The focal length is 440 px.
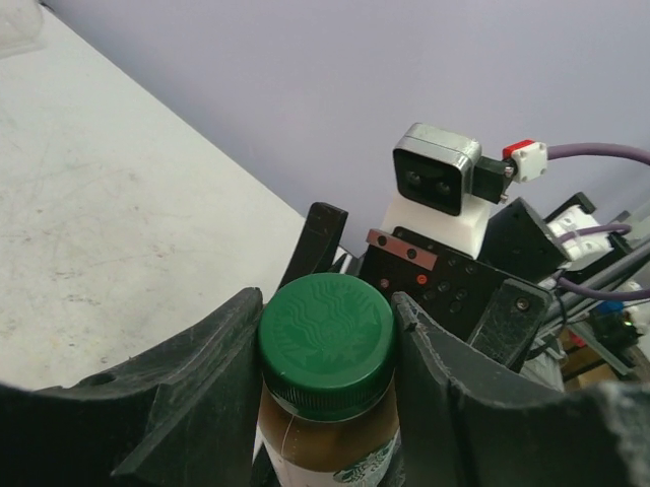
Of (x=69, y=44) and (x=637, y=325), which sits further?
(x=637, y=325)

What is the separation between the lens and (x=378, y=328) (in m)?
0.117

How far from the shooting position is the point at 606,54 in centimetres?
58.0

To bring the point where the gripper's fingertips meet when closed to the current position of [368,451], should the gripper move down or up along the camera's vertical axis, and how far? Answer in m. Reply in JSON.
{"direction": "down", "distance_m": 0.042}

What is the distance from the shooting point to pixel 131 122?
0.654 m

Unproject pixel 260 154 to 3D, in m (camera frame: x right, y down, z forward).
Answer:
(-0.112, -0.156, 0.779)

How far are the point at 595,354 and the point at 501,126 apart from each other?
159.9cm

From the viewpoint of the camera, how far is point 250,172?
80.2 centimetres

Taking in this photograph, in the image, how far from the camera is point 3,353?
37.6cm

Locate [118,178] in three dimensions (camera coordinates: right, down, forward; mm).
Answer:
(-265, -84, 573)

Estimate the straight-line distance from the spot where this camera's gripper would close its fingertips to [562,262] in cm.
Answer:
20.0

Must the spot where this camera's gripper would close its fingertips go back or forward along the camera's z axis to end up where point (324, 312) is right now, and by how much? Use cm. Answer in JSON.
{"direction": "back", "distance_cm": 2.7}

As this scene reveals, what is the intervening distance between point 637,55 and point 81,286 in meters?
0.746

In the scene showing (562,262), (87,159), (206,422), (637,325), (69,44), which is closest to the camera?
(206,422)

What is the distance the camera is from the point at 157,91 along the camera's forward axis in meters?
0.775

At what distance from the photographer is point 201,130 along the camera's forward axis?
78.7 cm

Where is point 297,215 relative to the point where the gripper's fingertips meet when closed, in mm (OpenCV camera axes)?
(-47, -66, 603)

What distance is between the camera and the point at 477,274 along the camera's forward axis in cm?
22.6

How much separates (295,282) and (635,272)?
2.318ft

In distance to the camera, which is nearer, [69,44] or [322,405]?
[322,405]

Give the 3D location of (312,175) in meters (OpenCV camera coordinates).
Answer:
(-0.021, -0.119, 0.770)

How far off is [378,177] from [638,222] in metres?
0.434

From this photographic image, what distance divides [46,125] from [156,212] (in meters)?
0.171

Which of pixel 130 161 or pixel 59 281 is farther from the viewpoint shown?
pixel 130 161

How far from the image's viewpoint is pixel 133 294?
0.481 meters

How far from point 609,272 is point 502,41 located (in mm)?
383

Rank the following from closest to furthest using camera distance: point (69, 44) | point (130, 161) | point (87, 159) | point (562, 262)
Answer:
point (562, 262)
point (87, 159)
point (130, 161)
point (69, 44)
